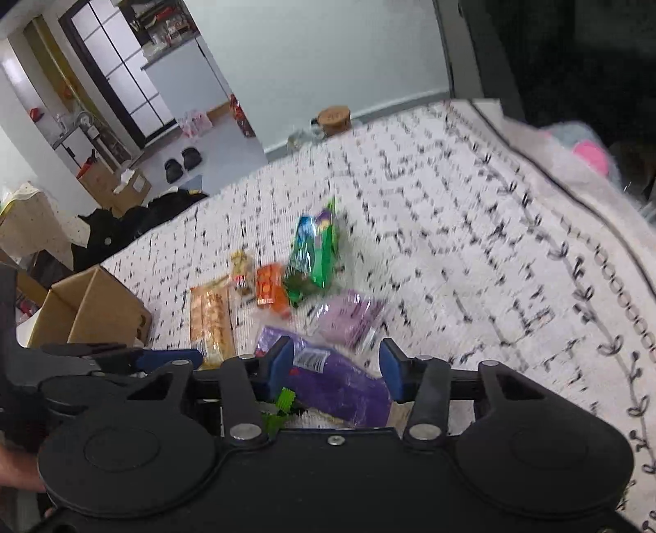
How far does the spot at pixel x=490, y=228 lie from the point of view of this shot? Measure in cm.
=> 22.2 cm.
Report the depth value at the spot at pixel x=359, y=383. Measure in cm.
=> 16.8 cm.
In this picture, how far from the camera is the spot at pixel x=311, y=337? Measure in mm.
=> 231 mm.
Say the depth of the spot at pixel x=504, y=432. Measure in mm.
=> 50 mm.
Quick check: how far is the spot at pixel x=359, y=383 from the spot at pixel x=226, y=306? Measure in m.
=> 0.158 m.
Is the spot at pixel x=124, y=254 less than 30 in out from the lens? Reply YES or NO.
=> YES.
